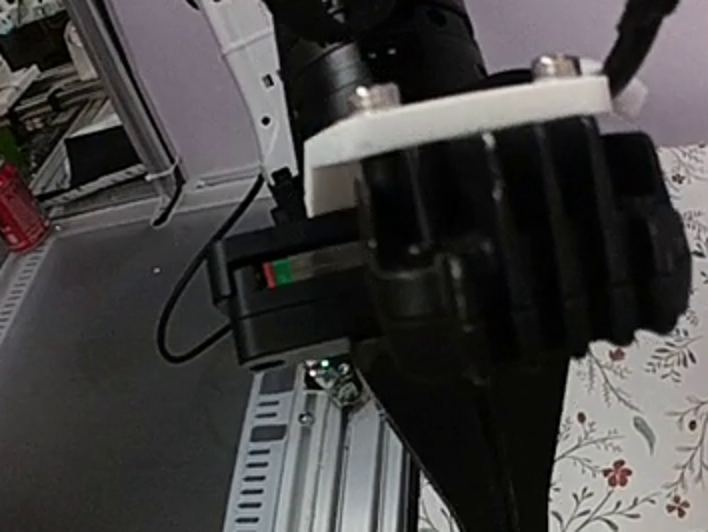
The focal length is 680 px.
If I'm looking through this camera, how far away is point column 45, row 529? About 498 mm
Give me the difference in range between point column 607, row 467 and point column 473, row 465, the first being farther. About 271 mm
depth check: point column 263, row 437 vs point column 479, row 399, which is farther Point column 263, row 437
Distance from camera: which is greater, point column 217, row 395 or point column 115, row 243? Point column 115, row 243
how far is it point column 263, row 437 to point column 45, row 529 About 207 mm
